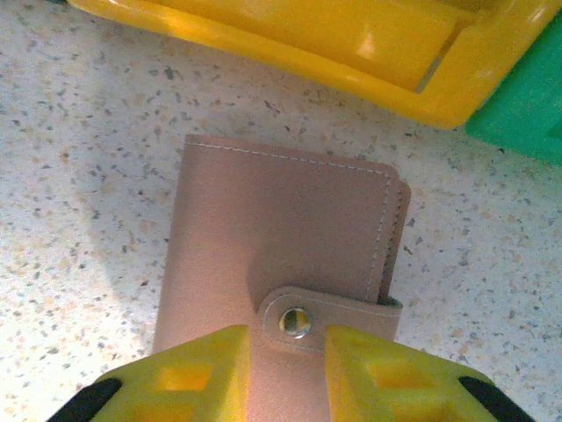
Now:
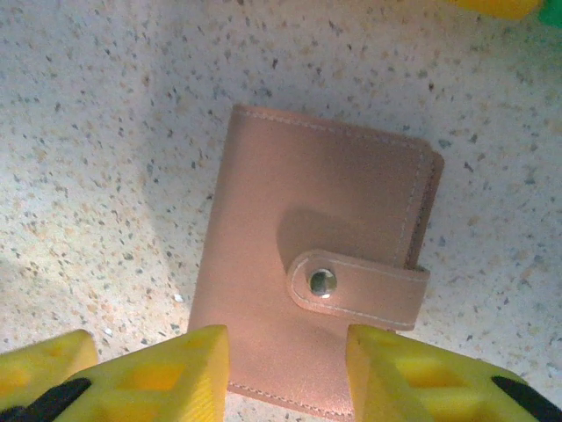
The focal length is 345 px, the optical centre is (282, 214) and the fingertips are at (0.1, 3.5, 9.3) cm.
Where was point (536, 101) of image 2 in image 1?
[466, 187]
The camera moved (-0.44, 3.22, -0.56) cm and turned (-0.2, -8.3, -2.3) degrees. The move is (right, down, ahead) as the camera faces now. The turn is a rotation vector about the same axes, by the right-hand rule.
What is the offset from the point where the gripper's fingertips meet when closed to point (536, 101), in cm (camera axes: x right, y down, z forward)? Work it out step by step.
In image 1: (466, 187)
Lens distortion: small
Without the rotation = (466, 187) rotated by (0.2, 8.3, 2.3) degrees = (537, 192)
Shift in y = 192 − 101 = 91 px
Pixels from centre = 192 − 214 = -22 px
Depth = (focal length × move down − pixels from centre × move ahead) / shift = (345 × 3.22 − (-22) × (-0.56)) / 91 = (1110.9 − 12.32) / 91 = 1098.58 / 91 = 12.1 cm
Right of the camera = (x − centre x) × depth / focal length = (536 − 282) × 12.1 / 345 = 8.9 cm
Down from the camera = (y − centre y) × depth / focal length = (101 − 214) × 12.1 / 345 = -4.0 cm
From the fingertips = (right, down, depth) − fingertips = (8.9, -4.0, 12.1) − (0.1, 3.5, 9.3) = (8.8, -7.5, 2.8) cm
Would the fingertips close on that exact spot? no
